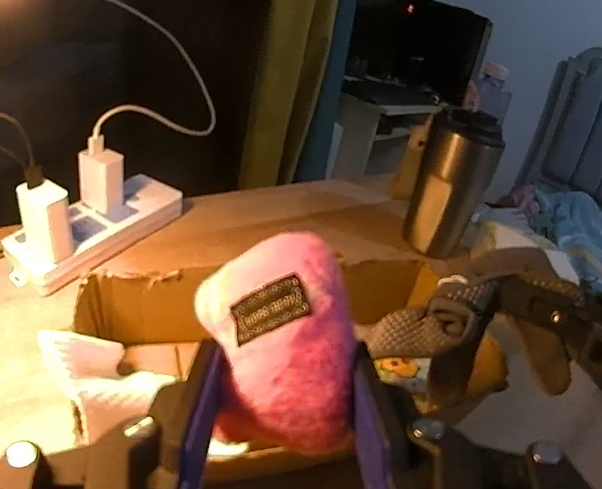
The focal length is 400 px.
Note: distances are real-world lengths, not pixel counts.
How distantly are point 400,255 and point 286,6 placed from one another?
641 millimetres

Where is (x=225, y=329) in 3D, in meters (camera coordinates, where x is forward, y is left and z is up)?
(0.117, 0.022, -0.025)

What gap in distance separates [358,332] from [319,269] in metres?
0.214

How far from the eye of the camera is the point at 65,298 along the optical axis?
28.9 cm

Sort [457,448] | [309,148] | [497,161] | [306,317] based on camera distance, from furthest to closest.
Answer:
[309,148], [497,161], [306,317], [457,448]

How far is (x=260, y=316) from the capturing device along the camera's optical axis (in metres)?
0.115

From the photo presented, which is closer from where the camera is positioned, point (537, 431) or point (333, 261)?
point (333, 261)

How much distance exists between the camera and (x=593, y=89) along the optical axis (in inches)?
58.73

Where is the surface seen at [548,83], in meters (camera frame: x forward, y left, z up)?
(1.637, -1.270, 0.821)

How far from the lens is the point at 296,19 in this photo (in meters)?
0.800

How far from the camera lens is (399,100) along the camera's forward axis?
1.277 meters

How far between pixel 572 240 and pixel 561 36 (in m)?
1.110

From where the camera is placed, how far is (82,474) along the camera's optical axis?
0.210ft

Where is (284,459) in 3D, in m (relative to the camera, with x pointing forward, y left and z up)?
(0.182, 0.007, -0.109)

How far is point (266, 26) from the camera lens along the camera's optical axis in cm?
79.7

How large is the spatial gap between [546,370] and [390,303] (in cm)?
17.0

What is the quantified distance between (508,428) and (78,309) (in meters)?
0.326

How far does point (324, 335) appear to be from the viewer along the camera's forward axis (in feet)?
0.358

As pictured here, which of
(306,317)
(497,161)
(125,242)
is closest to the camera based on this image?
(306,317)

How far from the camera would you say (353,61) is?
1.459m

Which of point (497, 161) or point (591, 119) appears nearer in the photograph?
point (497, 161)

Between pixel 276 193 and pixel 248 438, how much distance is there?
42.7 cm

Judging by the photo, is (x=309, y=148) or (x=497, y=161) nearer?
(x=497, y=161)
